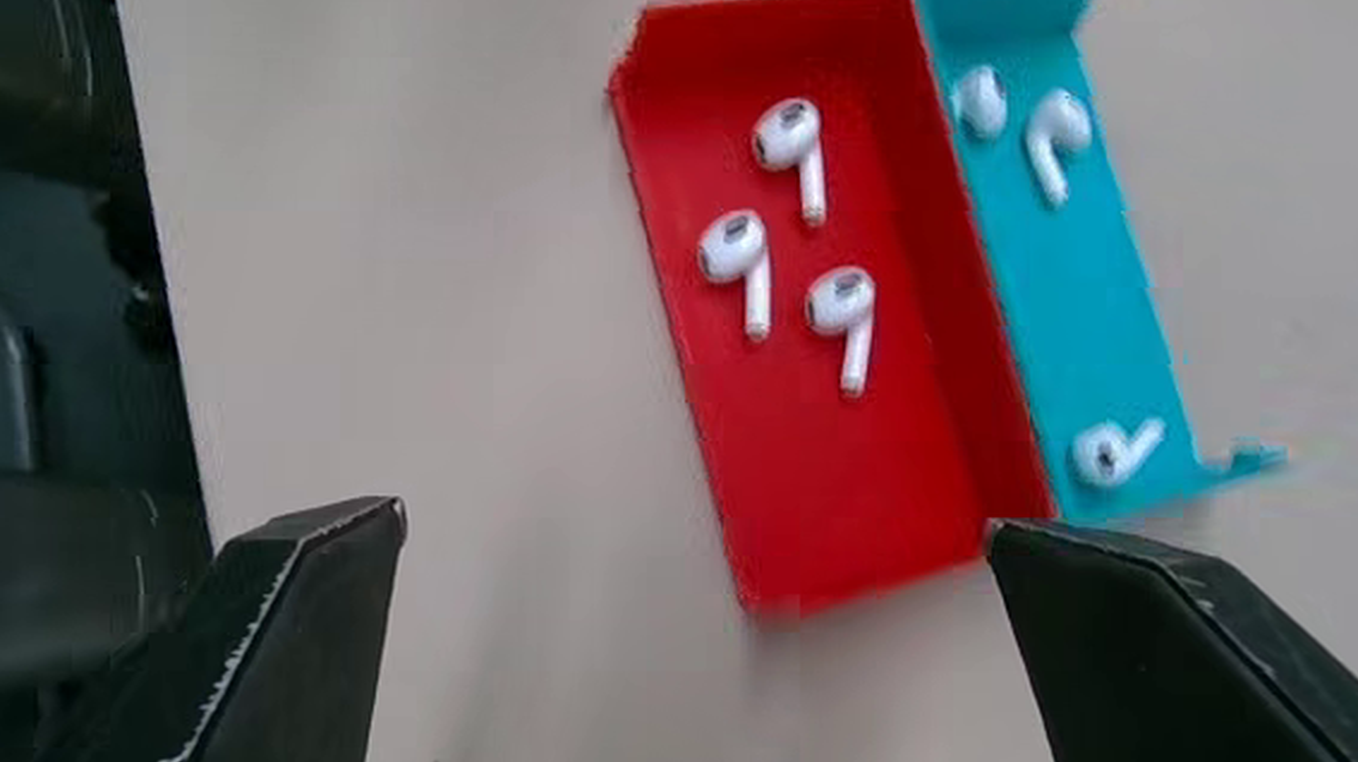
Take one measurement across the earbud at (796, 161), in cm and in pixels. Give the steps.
Real size ≈ 1.7 cm
Opposite edges: (759, 165), (821, 160)
Size in pixels = sqrt((821 - 759)^2 + (165 - 160)^2) = 62 px
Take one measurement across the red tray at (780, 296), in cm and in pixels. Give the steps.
Real size ≈ 7.9 cm
Opposite edges: (672, 324), (978, 245)
Size in pixels = sqrt((978 - 672)^2 + (324 - 245)^2) = 316 px
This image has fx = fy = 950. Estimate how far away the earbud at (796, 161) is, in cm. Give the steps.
Distance = focal length * real size / size in pixels = 950 * 1.7 / 62 = 26.0 cm
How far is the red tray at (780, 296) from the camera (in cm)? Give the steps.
Distance = focal length * real size / size in pixels = 950 * 7.9 / 316 = 23.8 cm
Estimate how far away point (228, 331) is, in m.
0.217
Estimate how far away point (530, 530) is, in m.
0.226
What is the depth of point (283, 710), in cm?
6.7
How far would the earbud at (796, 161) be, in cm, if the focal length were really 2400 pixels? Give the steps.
Distance = focal length * real size / size in pixels = 2400 * 1.7 / 62 = 65.8 cm
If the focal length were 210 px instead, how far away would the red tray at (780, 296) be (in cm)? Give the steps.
Distance = focal length * real size / size in pixels = 210 * 7.9 / 316 = 5.2 cm
